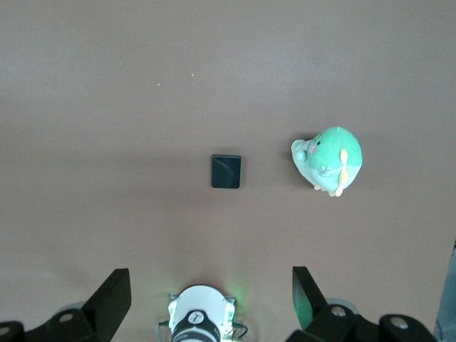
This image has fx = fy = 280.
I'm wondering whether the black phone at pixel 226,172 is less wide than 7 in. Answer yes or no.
Yes
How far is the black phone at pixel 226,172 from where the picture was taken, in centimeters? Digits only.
68.3
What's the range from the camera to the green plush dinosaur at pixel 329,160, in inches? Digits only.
20.0
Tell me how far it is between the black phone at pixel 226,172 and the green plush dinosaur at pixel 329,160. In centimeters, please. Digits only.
26.0
